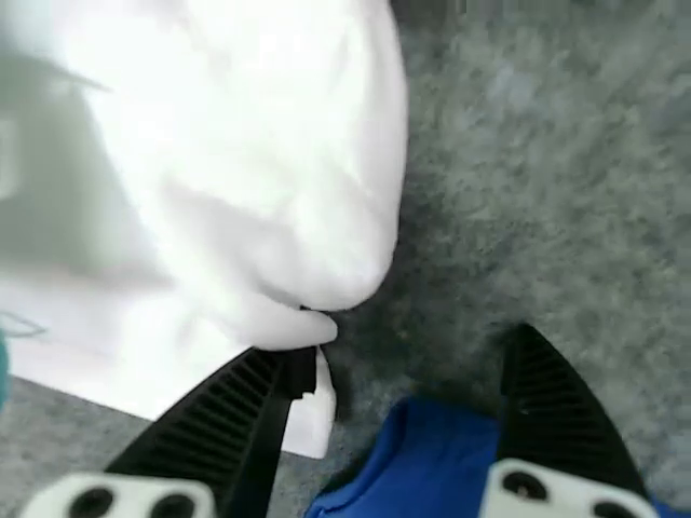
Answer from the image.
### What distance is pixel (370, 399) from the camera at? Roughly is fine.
about 13 centimetres

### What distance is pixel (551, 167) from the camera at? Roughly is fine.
about 10 centimetres

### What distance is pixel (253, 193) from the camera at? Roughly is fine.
about 10 centimetres

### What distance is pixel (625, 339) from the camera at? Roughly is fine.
about 12 centimetres

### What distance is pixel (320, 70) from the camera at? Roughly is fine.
about 9 centimetres

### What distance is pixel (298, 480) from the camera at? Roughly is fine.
about 15 centimetres

